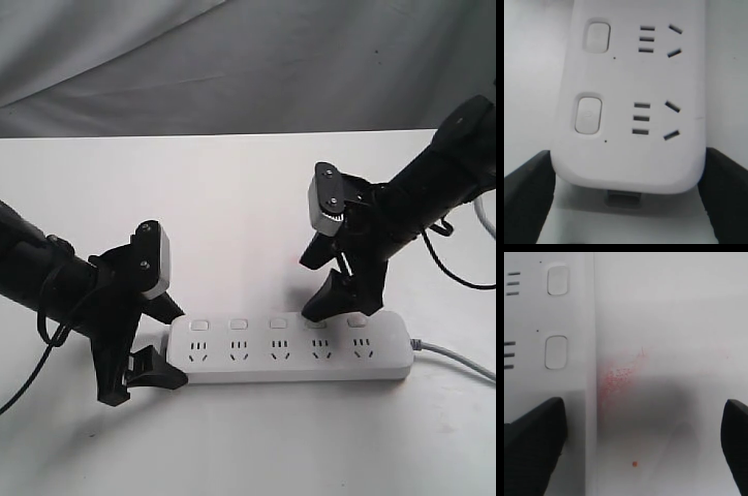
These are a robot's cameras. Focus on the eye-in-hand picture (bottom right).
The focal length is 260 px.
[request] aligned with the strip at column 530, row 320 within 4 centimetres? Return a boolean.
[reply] false
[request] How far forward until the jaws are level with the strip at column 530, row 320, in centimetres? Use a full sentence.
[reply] Only counting the approach direction, the strip at column 530, row 320 is forward of the fingertip plane by 3.8 centimetres.
